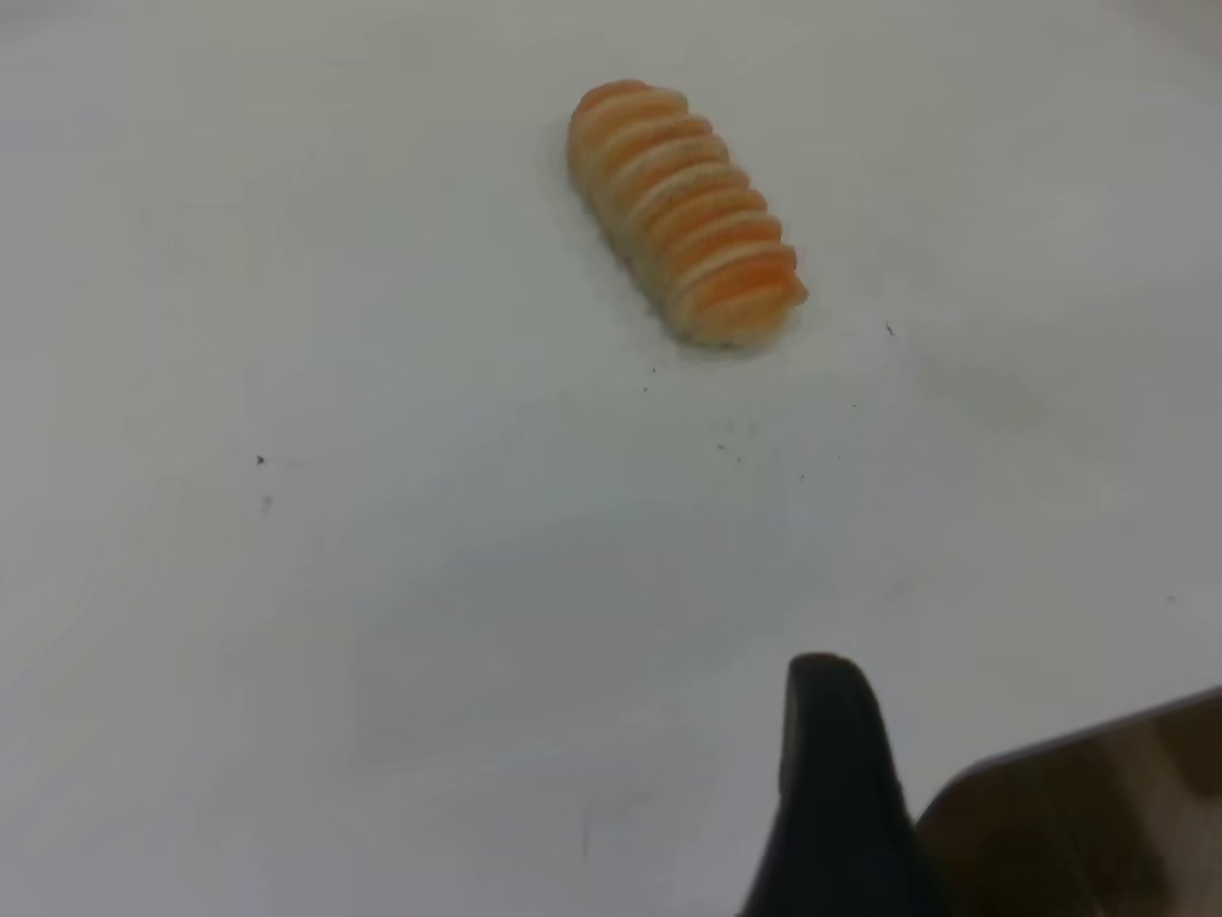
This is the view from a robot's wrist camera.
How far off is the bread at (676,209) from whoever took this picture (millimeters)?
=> 489 millimeters
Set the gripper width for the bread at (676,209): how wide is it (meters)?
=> 0.065 meters
